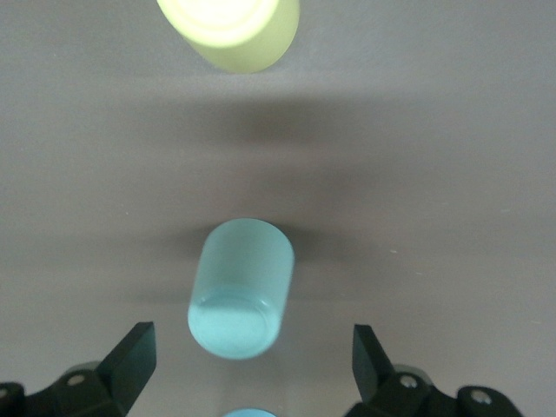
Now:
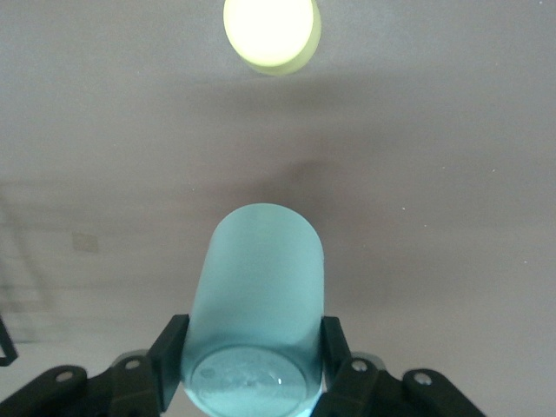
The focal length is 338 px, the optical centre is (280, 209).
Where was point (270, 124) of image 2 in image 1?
[228, 135]
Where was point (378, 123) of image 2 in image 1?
[366, 143]
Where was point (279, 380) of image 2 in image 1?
moved
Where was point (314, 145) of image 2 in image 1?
[285, 166]
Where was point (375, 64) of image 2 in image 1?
[366, 67]
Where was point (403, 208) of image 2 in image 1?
[393, 250]
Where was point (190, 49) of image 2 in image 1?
[125, 30]
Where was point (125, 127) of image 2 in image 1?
[36, 126]
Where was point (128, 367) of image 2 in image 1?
on the gripper
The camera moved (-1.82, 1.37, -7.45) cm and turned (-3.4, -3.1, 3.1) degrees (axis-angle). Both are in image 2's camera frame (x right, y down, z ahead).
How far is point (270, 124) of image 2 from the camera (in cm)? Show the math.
In image 1: (228, 135)
Lens distortion: small
With the camera's turn undone = (228, 135) rotated by (3.4, 3.1, -3.1) degrees = (241, 117)
Parallax in x = 241 − 270 = -29 px
Pixels from centre = 241 − 280 = -39 px
Depth = (focal length × move right − pixels from centre × move ahead) ÷ parallax = (338 × (-1.82) − (-39) × (-7.45)) ÷ (-29) = (-615.16 − 290.55) ÷ (-29) = -905.71 ÷ (-29) = 31.2 cm
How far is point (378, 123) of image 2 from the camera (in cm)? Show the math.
In image 1: (366, 143)
Lens distortion: small
With the camera's turn undone = (366, 143) rotated by (3.4, 3.1, -3.1) degrees = (383, 116)
Parallax in y = 116 − 123 = -7 px, too small to triangulate
Depth by eye ≈ 31.2 cm
